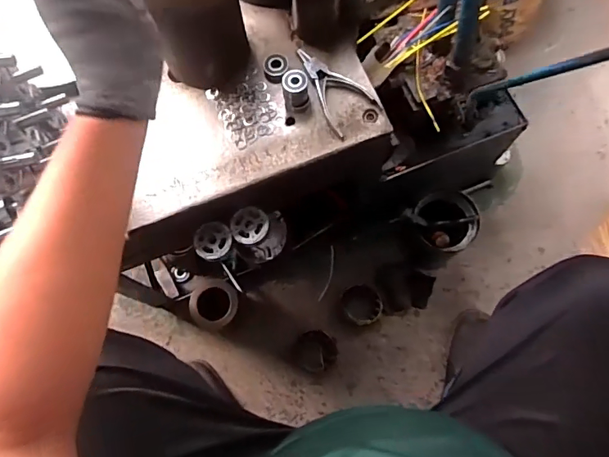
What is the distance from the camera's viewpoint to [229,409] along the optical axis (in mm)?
585

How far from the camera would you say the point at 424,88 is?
0.720 m

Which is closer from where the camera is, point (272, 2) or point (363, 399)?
point (272, 2)

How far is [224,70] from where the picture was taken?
60.8 centimetres

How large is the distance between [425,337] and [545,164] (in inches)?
18.84

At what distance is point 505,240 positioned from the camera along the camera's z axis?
1012 millimetres

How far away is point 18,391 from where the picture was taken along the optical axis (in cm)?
30.9

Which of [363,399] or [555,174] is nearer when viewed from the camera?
[363,399]

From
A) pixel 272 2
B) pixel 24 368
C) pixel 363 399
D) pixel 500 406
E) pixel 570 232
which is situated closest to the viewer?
pixel 24 368

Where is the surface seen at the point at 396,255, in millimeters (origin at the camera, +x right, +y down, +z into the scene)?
(194, 56, 993)

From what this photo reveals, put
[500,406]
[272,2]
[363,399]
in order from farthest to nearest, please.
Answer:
[363,399] > [272,2] > [500,406]

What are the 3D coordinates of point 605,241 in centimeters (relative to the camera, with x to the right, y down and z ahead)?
(60.3, 2.5, 94.6)

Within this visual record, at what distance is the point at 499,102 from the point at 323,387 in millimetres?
624

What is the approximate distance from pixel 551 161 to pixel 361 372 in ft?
2.057

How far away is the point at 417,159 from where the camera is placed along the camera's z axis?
786 millimetres

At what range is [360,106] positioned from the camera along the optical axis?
0.614 meters

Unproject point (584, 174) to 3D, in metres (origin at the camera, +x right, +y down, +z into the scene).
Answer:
(0.626, -0.120, 1.054)

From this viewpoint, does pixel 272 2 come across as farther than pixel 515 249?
No

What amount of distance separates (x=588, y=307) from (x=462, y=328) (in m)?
0.451

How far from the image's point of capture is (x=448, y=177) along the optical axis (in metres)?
0.992

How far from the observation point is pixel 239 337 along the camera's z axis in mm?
969

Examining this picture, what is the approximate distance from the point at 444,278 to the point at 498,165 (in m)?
0.258

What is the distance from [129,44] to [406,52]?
490 millimetres
